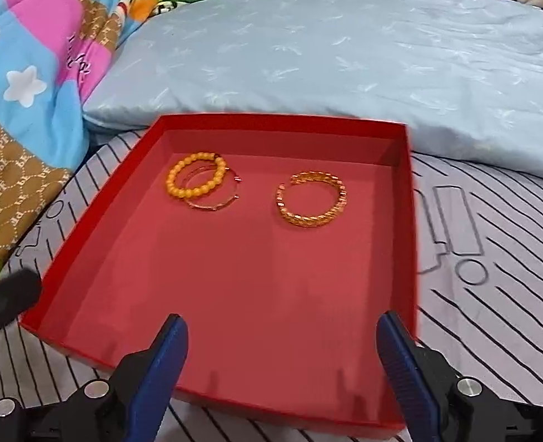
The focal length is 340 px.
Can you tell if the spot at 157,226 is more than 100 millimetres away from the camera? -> yep
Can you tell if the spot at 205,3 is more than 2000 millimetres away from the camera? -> nope
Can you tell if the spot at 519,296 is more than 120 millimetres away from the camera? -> yep
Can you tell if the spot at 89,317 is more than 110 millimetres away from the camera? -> yep
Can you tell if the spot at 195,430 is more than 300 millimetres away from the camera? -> nope
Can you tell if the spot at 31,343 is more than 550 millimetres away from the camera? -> nope
